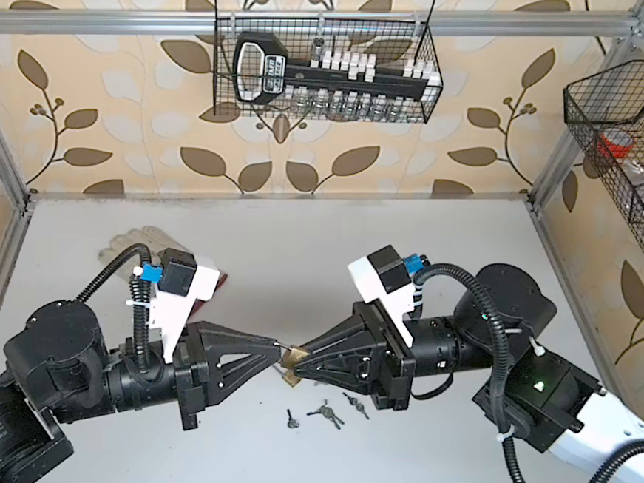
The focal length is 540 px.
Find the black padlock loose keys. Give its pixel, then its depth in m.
(327, 412), 0.908 m
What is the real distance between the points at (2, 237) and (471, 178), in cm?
106.5
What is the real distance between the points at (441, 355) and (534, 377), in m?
0.084
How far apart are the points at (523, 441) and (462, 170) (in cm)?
82.8
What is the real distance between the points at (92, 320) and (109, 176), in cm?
85.8
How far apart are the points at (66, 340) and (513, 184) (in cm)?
114.7
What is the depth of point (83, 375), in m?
0.422
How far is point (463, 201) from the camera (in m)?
1.219
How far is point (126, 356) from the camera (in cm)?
47.9
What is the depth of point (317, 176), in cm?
123.2
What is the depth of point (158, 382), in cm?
46.8
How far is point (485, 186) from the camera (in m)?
1.249
